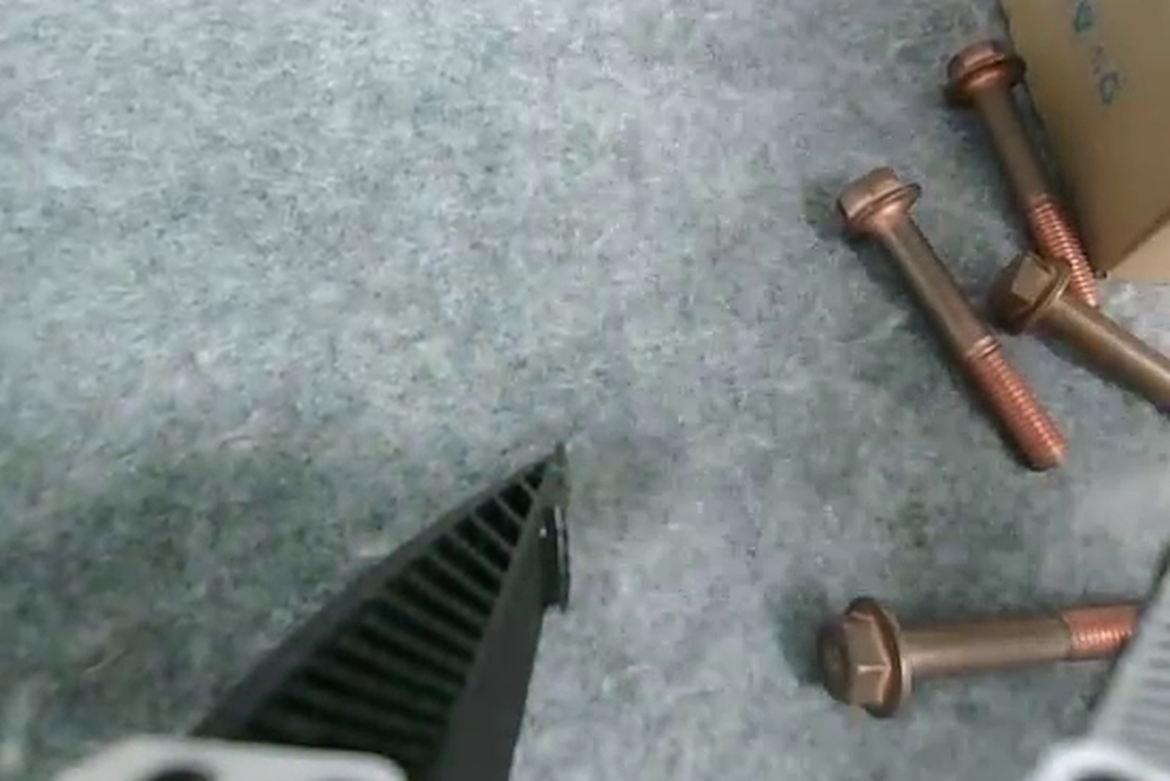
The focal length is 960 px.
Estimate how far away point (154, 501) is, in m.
0.162
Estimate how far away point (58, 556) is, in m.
0.155
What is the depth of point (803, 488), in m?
0.185
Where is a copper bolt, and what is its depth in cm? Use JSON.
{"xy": [875, 203], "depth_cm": 20.9}
